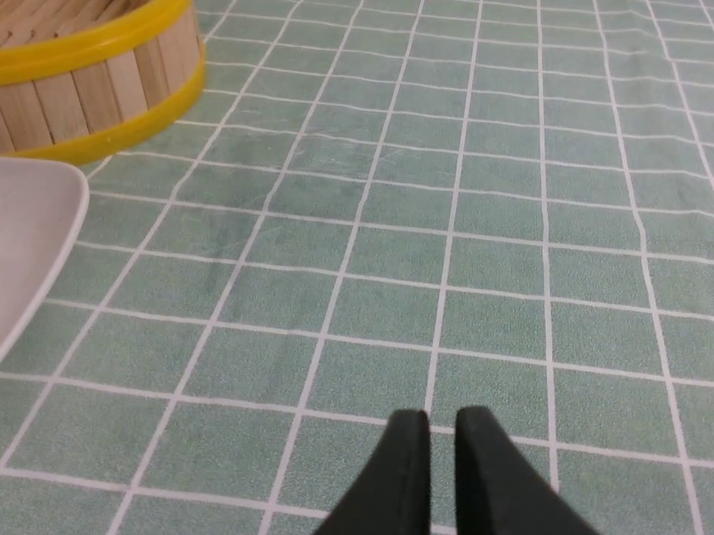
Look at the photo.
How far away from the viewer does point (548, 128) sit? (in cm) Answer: The camera is 43.4 centimeters from point (548, 128).
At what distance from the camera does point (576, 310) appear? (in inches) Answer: About 12.1 inches.
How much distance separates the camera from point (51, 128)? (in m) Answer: The camera is 0.377 meters from point (51, 128).
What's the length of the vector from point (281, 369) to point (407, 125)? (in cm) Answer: It's about 21.1 centimeters.
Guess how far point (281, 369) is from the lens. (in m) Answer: 0.283 meters, roughly.
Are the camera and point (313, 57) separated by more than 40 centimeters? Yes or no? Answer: yes
